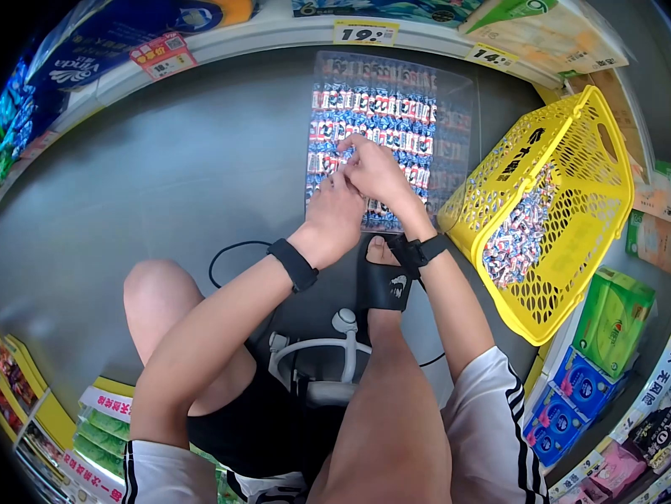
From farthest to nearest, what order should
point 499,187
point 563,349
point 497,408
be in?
1. point 563,349
2. point 499,187
3. point 497,408

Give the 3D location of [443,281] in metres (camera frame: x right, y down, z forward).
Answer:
(0.134, 0.036, 0.300)

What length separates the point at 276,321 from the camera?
0.577 m

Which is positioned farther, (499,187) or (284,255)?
(499,187)

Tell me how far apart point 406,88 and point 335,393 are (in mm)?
594

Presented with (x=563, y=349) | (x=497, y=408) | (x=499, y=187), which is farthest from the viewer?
(x=563, y=349)

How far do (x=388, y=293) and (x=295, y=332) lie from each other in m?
0.236

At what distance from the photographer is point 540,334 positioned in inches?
14.04

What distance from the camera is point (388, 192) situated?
0.323 metres

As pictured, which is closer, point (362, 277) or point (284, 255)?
point (284, 255)

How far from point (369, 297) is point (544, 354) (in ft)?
2.343

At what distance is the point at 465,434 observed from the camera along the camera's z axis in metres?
0.224

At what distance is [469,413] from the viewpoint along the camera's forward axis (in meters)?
0.235

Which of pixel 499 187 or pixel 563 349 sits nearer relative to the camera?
pixel 499 187

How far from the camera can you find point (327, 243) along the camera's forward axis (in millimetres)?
284

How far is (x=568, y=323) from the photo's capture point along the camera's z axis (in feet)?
1.622

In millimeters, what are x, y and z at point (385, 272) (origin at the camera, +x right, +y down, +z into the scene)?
(98, 39, 497)

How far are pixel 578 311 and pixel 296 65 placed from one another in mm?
934

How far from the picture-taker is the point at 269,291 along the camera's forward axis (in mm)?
249

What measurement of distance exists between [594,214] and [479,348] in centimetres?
46.4

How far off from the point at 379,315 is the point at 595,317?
0.636m

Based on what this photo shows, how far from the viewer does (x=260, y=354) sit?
0.584 m

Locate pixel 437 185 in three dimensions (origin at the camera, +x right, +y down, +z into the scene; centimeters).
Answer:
(20.6, -13.7, 48.5)
